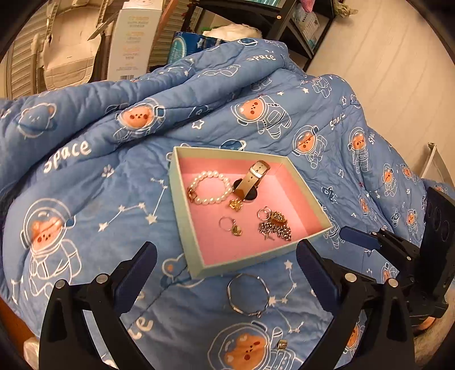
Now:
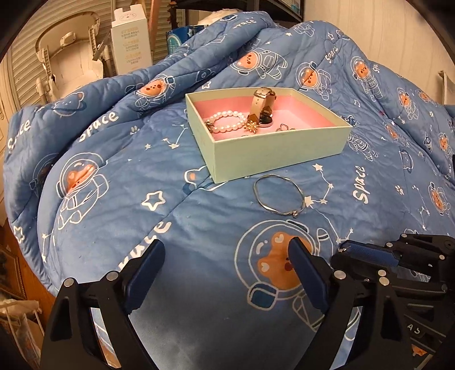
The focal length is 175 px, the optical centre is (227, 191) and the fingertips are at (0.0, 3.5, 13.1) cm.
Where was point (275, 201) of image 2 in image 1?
[244, 302]
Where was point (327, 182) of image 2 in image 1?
[292, 281]
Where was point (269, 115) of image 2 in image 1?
[256, 188]
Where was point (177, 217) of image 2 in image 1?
[158, 316]
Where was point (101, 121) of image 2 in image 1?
[70, 151]
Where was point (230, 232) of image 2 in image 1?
[204, 335]
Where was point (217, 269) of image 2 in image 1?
[194, 362]
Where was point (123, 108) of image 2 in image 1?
[99, 139]
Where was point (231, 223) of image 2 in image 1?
[205, 327]
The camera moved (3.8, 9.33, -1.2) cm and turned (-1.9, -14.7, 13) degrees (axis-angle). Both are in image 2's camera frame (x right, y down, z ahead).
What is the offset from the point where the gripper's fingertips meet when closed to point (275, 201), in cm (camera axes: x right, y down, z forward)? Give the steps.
In image 1: (244, 302)
Lens distortion: too large to triangulate
Depth by eye ≈ 16.1 cm
Right of the camera ≈ 4.6 cm
Down from the camera ≈ 0.9 cm
From the fingertips = (right, down, depth) − fingertips = (4.6, 0.9, 16.1) − (0.0, 3.5, 13.1) = (4.6, -2.6, 3.0) cm
Between the fingers? no
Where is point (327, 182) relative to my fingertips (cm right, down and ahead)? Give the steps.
In image 1: (292, 281)
Lens distortion: too large to triangulate
Depth by eye ≈ 17.8 cm
Right of the camera ≈ 11.5 cm
Down from the camera ≈ -1.1 cm
From the fingertips = (right, down, depth) − fingertips = (11.5, -1.1, 17.8) − (0.0, 3.5, 13.1) = (11.5, -4.6, 4.7) cm
Between the fingers? no
